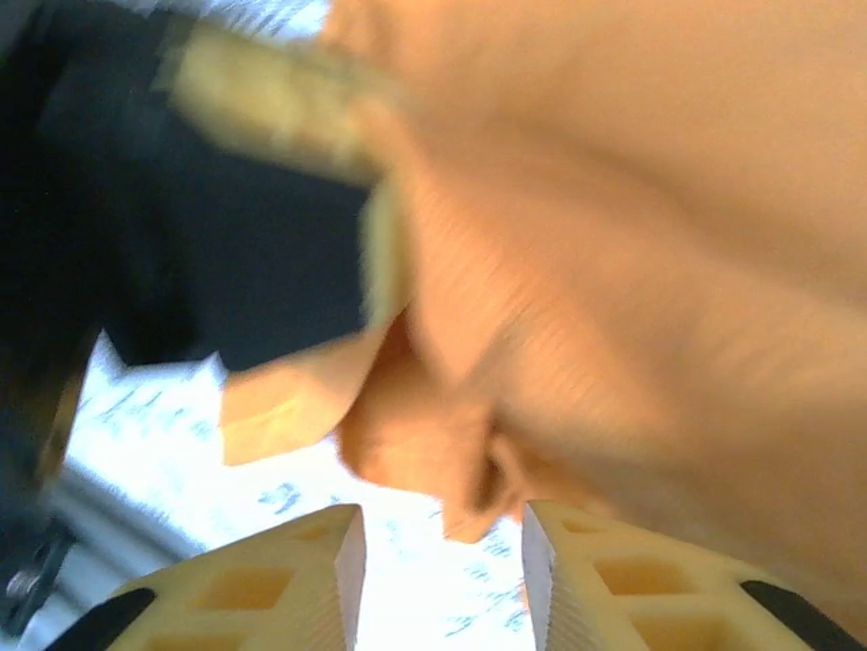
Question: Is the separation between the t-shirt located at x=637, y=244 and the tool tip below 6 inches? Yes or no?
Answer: no

